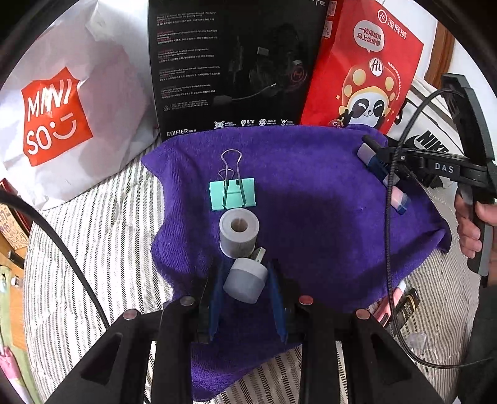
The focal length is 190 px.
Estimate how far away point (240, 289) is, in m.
0.10
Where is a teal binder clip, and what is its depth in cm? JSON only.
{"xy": [230, 192], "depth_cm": 17.1}
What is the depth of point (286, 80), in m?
0.20
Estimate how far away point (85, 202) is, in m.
0.17
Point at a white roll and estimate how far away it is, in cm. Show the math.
Location: (239, 225)
Opposite edges: (219, 233), (258, 233)
Apparent span = 258 - 219 = 39 px
Physical span ~ 2.7 cm
Distance = focal length * physical span / apparent span = 190 * 2.7 / 39 = 13.2 cm
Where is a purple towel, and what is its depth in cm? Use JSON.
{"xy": [320, 209], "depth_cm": 18.8}
